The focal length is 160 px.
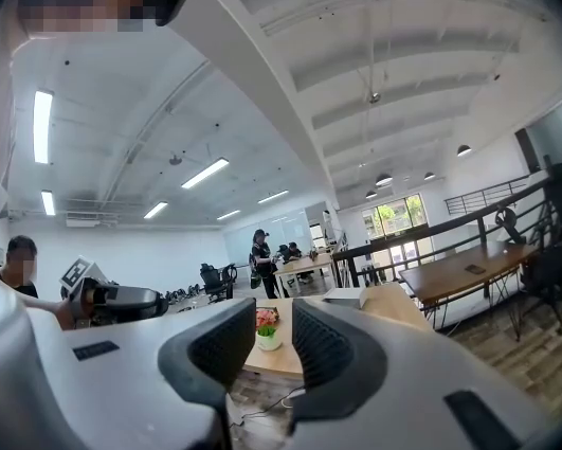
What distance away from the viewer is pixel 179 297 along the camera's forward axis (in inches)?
190.92

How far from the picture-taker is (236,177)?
5027 mm

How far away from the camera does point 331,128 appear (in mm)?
3662

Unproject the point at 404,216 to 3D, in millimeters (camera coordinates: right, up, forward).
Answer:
(5219, 344, 5814)

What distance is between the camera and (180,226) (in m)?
5.564

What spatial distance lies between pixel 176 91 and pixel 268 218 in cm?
548.3

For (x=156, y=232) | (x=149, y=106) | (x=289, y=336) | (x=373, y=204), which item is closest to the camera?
(x=289, y=336)

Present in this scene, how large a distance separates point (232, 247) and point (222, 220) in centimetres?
129.3

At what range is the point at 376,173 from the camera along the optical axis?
6.508 meters

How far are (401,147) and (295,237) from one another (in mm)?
5256

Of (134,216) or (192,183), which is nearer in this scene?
(192,183)

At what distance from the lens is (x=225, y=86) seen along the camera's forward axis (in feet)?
6.374

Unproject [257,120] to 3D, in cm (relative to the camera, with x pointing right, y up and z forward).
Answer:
(-46.5, 217.7, 292.9)

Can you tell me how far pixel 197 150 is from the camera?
3.202 meters

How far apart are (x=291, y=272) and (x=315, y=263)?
45.2 centimetres

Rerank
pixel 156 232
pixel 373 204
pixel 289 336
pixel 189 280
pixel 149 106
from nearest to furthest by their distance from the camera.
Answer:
pixel 289 336 < pixel 149 106 < pixel 156 232 < pixel 189 280 < pixel 373 204

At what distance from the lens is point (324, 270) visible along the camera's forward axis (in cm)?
489.0

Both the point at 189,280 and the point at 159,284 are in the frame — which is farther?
the point at 189,280

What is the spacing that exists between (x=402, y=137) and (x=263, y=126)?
447.4cm

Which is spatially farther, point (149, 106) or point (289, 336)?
point (149, 106)

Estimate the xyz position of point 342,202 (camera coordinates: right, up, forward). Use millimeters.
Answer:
(2907, 1046, 7271)

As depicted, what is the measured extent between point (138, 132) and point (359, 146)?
548.7cm

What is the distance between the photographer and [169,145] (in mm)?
2687
